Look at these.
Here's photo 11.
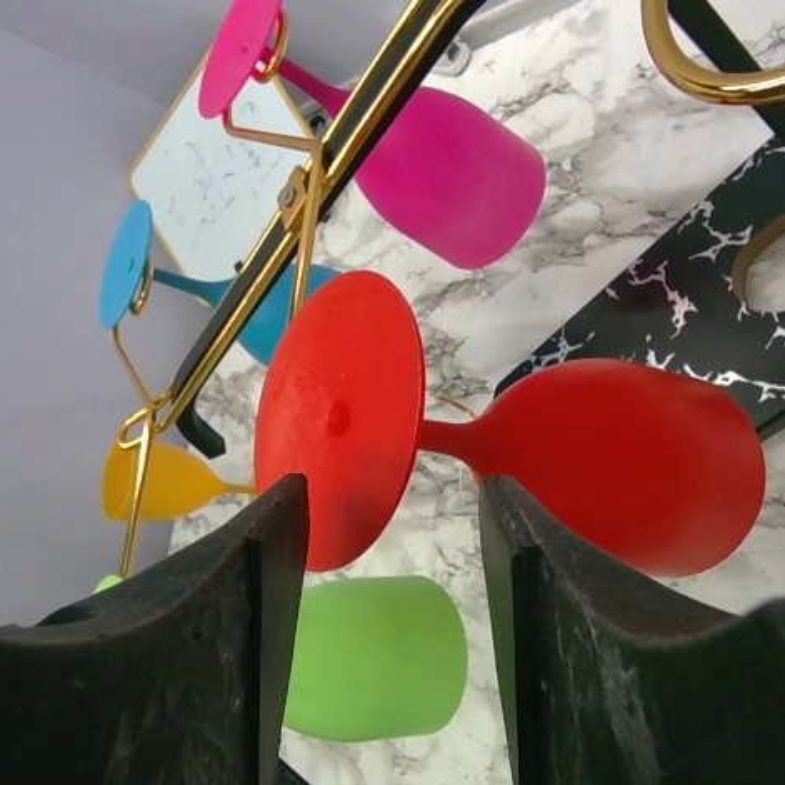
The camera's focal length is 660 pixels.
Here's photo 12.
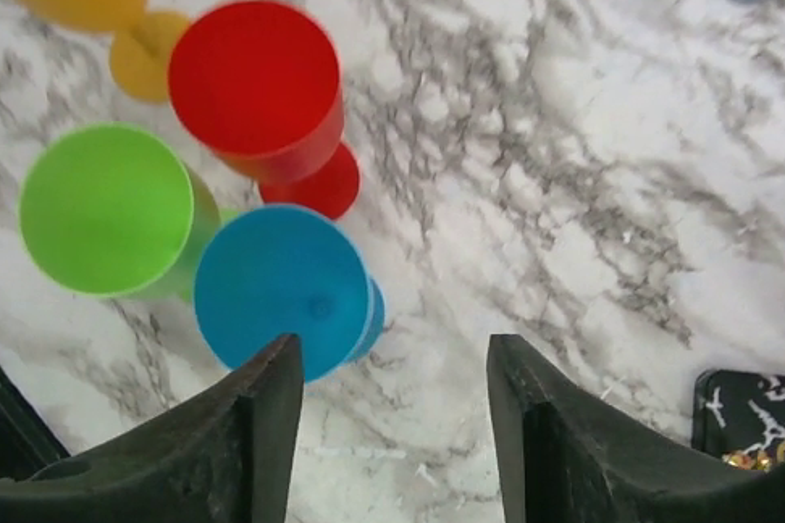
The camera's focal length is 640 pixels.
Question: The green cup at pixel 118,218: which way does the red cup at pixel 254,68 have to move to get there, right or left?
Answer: Left.

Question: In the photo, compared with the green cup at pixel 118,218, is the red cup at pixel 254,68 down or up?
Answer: Up.

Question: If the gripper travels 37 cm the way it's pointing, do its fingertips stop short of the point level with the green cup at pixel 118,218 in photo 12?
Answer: No.

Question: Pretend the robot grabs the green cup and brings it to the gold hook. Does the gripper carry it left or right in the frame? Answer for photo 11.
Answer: Right.

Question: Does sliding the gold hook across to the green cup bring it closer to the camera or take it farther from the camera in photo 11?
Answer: Farther.

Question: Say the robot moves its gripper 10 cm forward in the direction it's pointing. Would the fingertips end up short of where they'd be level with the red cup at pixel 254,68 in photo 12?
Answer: Yes.

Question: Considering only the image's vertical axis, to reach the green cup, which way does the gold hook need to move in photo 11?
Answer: Down.

